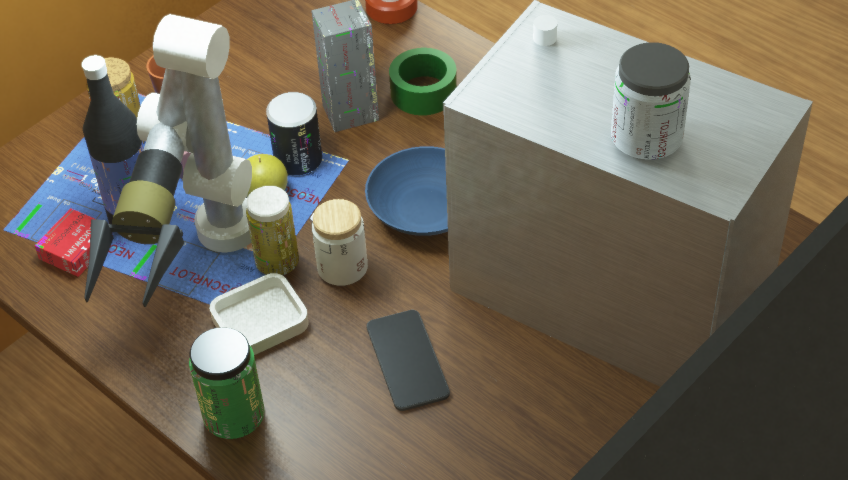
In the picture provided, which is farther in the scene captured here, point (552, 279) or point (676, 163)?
point (552, 279)

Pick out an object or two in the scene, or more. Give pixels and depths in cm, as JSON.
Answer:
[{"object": "jar", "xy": [339, 242], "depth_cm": 204.4}, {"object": "phone", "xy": [407, 360], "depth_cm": 201.3}]

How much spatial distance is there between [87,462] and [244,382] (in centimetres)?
93.2

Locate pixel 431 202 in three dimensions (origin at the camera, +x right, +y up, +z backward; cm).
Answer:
(1.1, 5.5, -221.1)

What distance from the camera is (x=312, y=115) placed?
7.196ft

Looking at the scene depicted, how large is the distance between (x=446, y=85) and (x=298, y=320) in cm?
48.7

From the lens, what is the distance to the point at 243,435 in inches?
76.45

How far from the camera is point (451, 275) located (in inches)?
81.76

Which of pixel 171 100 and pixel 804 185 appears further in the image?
pixel 804 185

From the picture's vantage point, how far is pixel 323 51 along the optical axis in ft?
7.275

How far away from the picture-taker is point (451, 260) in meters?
2.052

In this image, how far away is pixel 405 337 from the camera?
2039 mm

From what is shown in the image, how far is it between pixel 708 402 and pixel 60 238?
1061mm

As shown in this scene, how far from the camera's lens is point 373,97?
229.8 centimetres

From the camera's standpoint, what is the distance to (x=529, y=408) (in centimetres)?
196.4

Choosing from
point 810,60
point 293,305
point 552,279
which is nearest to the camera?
point 552,279

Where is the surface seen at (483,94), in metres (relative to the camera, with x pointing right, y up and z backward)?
(0.073, 0.180, -1.849)

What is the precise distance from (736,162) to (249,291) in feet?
2.355
